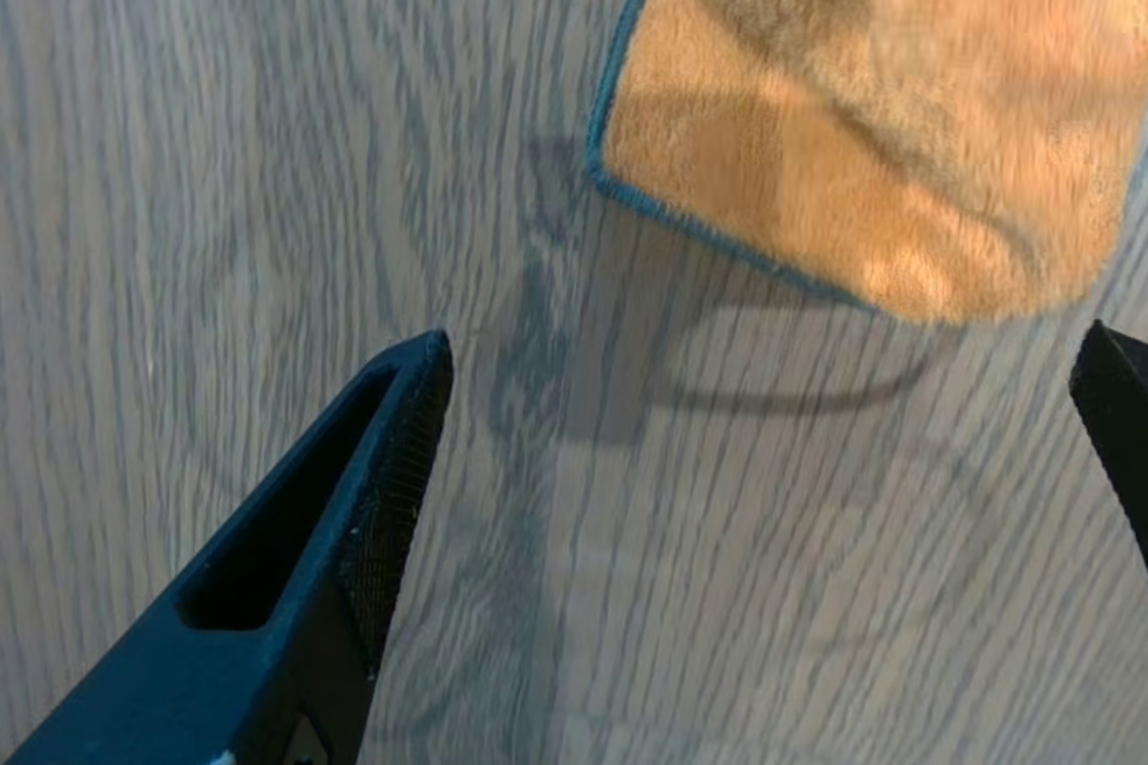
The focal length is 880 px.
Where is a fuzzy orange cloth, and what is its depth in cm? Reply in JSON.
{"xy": [880, 84], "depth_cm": 18.9}
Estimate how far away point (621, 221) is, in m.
0.242
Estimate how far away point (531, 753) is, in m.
0.333
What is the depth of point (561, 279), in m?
0.250
